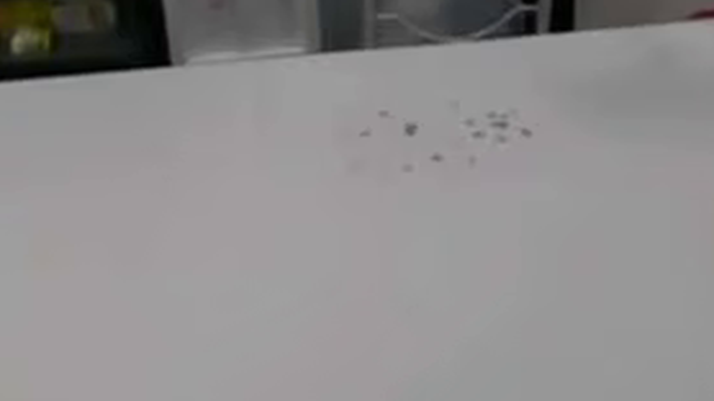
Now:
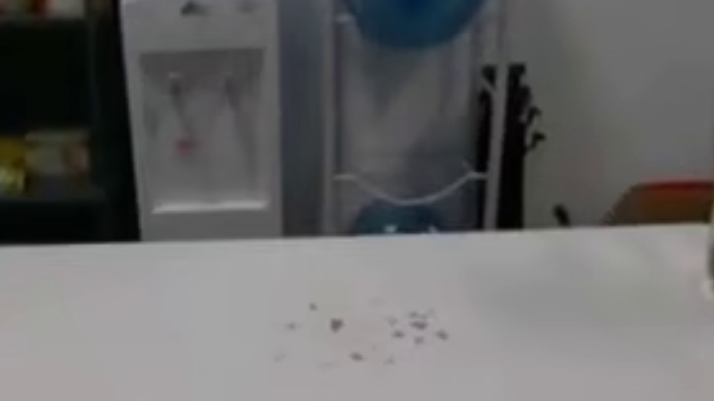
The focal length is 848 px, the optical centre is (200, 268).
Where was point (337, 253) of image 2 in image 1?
[401, 61]
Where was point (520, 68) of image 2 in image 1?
out of view
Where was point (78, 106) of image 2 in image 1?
out of view
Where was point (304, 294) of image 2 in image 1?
[370, 103]
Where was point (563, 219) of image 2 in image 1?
hidden
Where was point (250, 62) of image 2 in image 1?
out of view
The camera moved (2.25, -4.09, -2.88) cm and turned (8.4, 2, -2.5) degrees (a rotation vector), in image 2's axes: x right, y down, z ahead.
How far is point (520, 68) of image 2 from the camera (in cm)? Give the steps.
Same point in image 1: out of view, so can't triangulate
Estimated depth ≈ 183.7 cm
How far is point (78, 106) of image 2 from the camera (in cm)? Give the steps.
Same point in image 1: out of view, so can't triangulate
Estimated depth ≈ 203.0 cm
